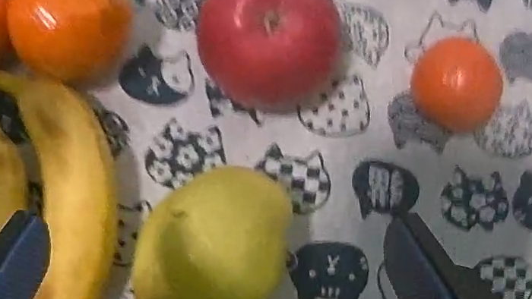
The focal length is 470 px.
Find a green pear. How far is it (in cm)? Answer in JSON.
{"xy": [209, 262], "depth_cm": 16.3}
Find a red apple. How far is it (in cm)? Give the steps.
Position in the image: (268, 33)
Edges: (202, 4), (333, 69)
Apparent size = sqrt((333 - 202)**2 + (69 - 4)**2) = 146 px
True size ~ 6.7 cm
Depth = focal length * true size / apparent size = 470 * 6.7 / 146 = 21.6 cm
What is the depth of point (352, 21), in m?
0.258
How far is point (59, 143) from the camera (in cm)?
21.0
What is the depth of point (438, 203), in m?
0.220
